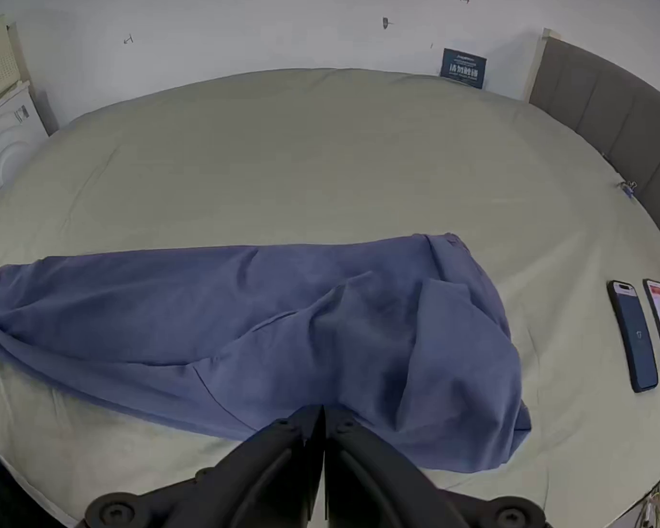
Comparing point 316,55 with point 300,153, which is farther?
point 316,55

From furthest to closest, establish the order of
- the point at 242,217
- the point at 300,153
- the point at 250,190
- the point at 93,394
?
the point at 300,153, the point at 250,190, the point at 242,217, the point at 93,394

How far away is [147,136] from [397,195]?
52.4cm

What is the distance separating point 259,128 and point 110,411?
0.449 meters

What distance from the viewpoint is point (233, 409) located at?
0.505 ft

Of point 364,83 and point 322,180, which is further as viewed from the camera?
point 364,83

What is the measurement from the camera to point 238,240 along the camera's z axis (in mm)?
258

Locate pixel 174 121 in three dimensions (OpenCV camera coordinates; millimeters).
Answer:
(-341, -326, 497)

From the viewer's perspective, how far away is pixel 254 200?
29.7 centimetres

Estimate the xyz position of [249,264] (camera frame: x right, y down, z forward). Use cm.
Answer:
(-7.0, -0.1, 23.2)

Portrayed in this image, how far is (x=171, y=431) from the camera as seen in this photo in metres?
0.154

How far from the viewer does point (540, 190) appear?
33.5 cm

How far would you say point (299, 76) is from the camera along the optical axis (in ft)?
2.302

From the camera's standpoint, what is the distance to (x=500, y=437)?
0.114 meters

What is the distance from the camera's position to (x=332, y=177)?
0.325 metres

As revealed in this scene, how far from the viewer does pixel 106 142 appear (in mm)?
480

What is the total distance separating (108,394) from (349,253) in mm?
238

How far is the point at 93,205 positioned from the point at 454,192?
1.688 feet

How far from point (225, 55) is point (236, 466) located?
115.8 cm

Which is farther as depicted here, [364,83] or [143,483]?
[364,83]

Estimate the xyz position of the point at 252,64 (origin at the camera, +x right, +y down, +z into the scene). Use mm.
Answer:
(-275, -743, 813)

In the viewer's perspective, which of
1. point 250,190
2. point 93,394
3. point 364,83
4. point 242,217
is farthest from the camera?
point 364,83

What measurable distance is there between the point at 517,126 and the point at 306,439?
29.11 inches
